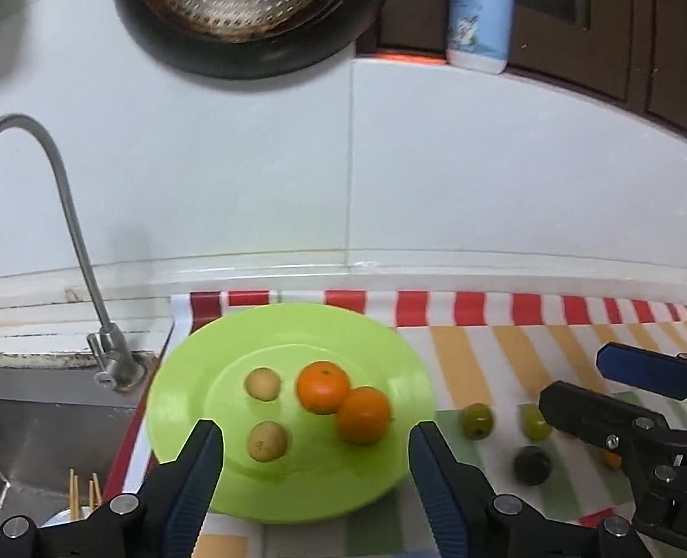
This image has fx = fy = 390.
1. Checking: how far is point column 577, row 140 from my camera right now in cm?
34 centimeters
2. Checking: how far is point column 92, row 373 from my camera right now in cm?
32 centimeters
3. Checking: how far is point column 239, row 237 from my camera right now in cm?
37 centimeters
